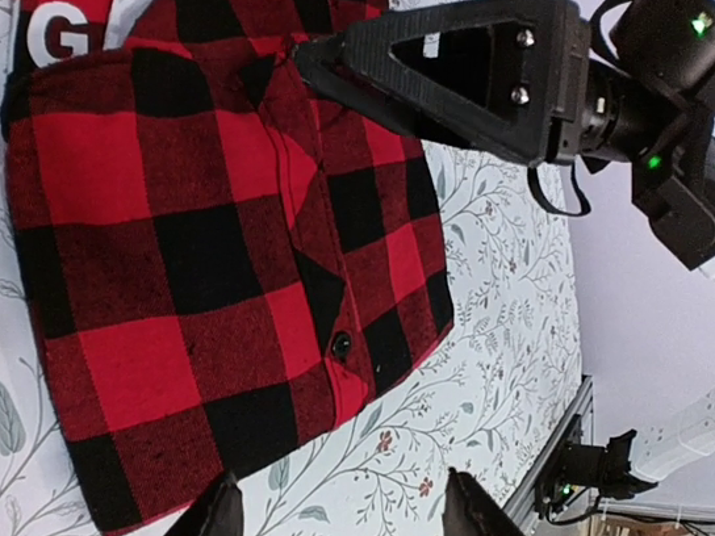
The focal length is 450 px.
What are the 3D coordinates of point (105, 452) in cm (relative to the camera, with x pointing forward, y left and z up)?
(14.1, 9.4, -7.0)

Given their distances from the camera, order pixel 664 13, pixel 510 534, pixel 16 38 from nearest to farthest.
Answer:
pixel 510 534 → pixel 16 38 → pixel 664 13

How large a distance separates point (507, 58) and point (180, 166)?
0.132 m

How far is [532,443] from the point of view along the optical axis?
1.639 feet

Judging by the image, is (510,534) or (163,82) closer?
(510,534)

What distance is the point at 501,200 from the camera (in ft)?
1.489

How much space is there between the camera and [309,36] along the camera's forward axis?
224mm

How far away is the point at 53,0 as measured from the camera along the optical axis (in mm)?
132

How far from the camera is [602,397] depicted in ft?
2.381

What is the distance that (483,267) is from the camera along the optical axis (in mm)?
407

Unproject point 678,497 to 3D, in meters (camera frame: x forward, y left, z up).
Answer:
(0.627, -0.616, -0.435)

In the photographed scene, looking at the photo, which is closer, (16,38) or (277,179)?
(16,38)

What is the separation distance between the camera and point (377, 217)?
25.5cm

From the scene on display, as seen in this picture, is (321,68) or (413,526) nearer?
(321,68)

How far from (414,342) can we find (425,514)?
0.156 m

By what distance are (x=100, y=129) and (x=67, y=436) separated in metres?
0.115

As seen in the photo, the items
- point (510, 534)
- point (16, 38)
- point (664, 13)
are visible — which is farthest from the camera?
point (664, 13)

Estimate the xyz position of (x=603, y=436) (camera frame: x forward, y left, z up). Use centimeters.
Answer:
(73.4, -47.6, -32.4)

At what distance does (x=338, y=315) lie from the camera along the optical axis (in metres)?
0.221

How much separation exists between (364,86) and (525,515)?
1.730 ft

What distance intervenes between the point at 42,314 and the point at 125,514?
0.276ft

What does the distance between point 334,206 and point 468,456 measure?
272 millimetres

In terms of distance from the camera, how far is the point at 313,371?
205 millimetres
